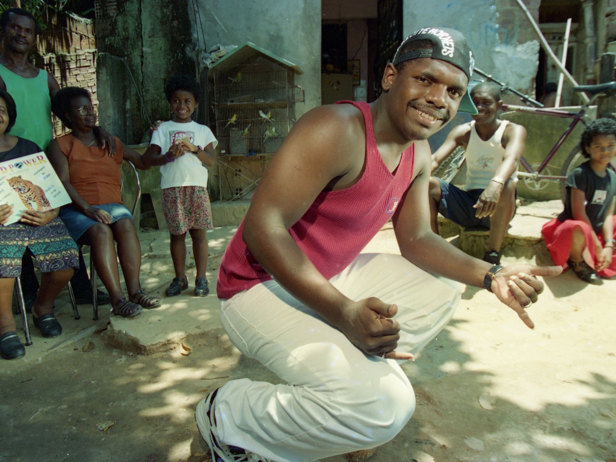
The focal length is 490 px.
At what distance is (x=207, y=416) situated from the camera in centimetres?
176

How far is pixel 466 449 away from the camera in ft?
6.63

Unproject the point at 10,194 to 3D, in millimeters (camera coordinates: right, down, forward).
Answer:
(-1819, -225, 2991)

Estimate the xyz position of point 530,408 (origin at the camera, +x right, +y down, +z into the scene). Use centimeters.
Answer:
(103, 82, 231)

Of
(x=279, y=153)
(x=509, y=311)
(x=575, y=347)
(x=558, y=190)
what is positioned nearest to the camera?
(x=279, y=153)

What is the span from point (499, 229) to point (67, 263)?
124 inches

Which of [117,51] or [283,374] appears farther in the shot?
[117,51]

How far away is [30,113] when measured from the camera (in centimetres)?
346

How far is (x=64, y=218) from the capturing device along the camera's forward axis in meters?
3.34

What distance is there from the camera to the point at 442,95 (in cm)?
168

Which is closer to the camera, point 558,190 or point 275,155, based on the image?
point 275,155

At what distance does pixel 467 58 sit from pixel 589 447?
5.29 ft

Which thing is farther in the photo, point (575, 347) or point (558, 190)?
point (558, 190)

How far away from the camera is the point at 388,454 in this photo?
200 cm

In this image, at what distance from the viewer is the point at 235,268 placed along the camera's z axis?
184cm

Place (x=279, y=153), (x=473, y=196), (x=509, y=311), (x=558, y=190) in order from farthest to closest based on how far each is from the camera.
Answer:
(x=558, y=190)
(x=473, y=196)
(x=509, y=311)
(x=279, y=153)

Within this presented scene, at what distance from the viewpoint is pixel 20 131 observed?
3.43 m

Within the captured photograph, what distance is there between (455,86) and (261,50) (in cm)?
485

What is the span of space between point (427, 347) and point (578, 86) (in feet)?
11.4

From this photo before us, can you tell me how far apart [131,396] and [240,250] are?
1.17m

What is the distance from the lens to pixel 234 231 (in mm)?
5931

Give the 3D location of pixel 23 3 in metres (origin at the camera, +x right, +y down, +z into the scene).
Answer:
(-3.93, -3.15, 6.75)

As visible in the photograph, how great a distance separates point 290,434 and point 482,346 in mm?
1865
